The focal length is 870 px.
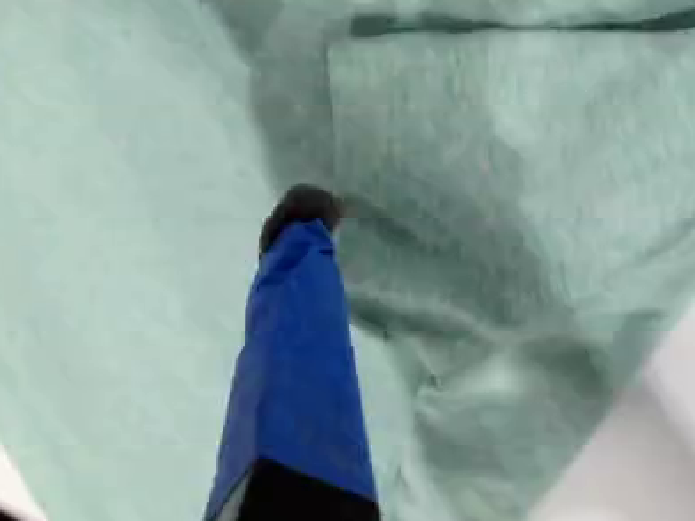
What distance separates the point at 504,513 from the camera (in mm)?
232

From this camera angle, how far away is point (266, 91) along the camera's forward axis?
0.731ft

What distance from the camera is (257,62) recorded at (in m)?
0.221

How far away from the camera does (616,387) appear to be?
0.210 metres

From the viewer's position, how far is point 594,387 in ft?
0.693

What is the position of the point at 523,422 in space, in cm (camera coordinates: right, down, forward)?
(4.3, 4.0, 21.9)

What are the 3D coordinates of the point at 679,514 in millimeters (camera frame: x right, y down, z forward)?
(78, 60, 215)

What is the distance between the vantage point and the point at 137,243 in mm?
266

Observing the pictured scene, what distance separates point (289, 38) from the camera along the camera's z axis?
21.4cm

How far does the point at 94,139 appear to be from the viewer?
0.850 ft

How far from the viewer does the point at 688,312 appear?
0.197 meters

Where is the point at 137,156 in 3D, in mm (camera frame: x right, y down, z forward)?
(-62, -31, 253)

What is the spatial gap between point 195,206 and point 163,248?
0.070 ft
